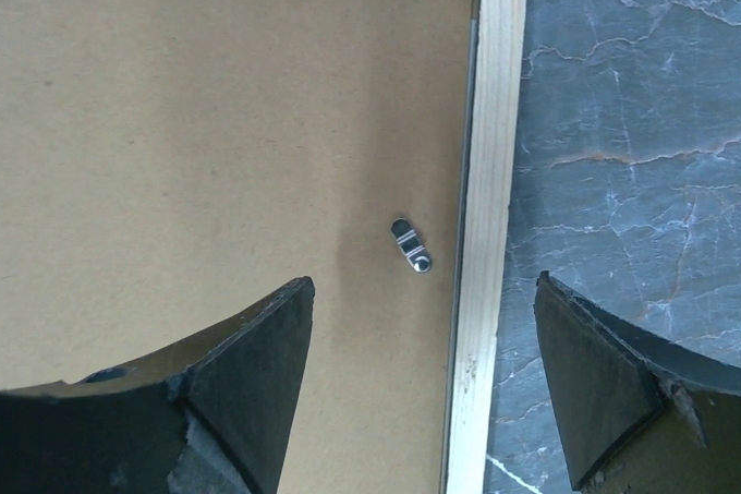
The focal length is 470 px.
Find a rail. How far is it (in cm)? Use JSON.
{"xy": [490, 190], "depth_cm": 17.7}
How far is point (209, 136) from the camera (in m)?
0.172
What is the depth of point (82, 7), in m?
0.161
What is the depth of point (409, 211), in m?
0.183
